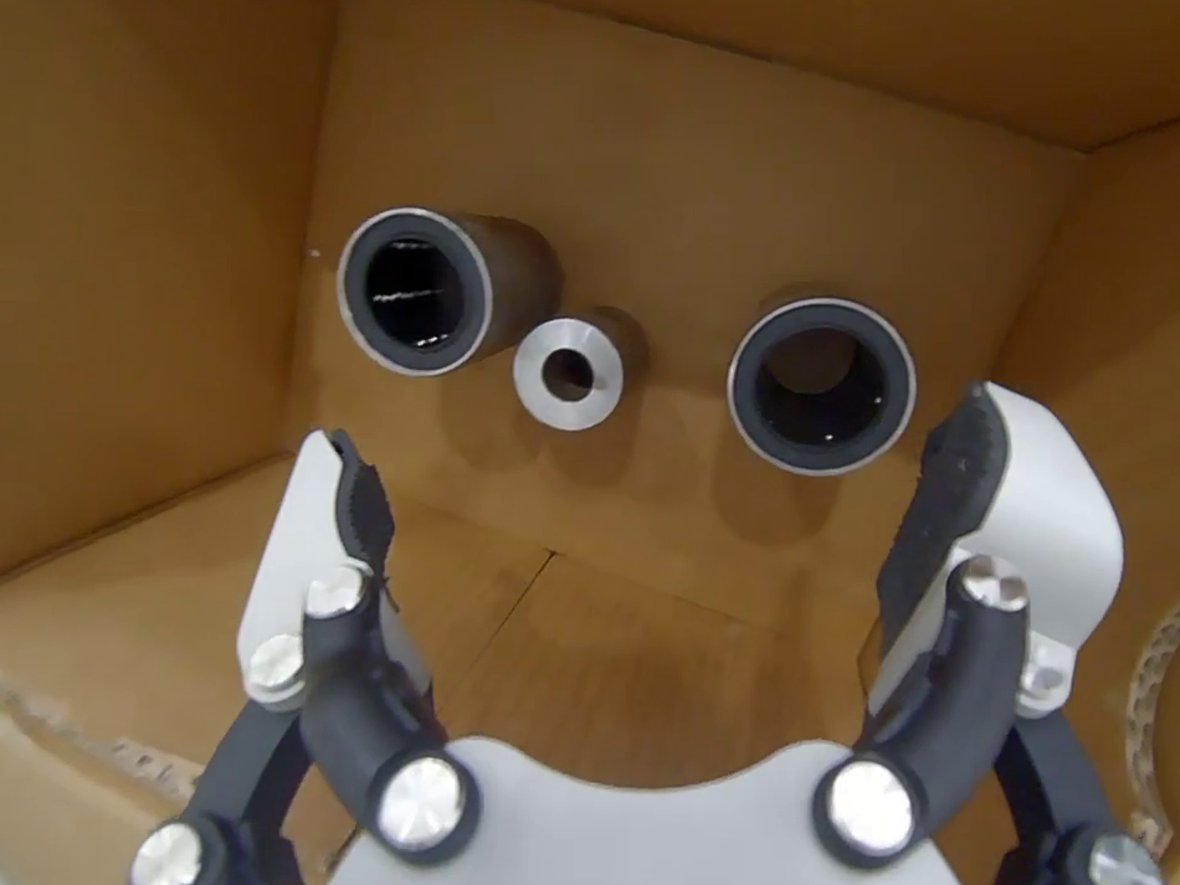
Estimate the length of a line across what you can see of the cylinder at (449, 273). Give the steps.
Actual size ≈ 4.6 cm
Endpoints: (449, 215), (449, 370)
Size in the image = 370 - 215 = 155 px
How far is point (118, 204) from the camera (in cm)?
17.2
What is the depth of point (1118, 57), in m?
0.124
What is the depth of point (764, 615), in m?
0.260
